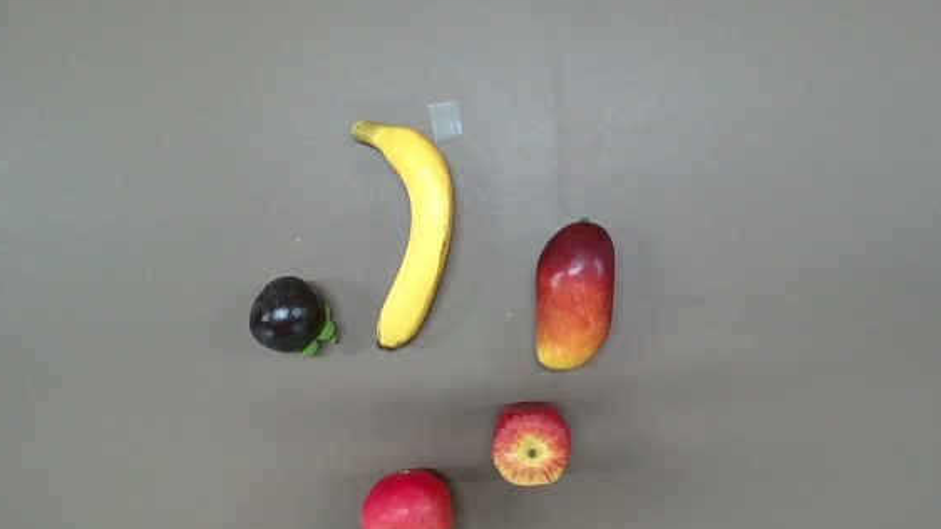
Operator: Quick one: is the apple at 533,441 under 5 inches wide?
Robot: Yes
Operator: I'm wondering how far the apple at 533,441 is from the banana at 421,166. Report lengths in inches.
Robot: 9.3
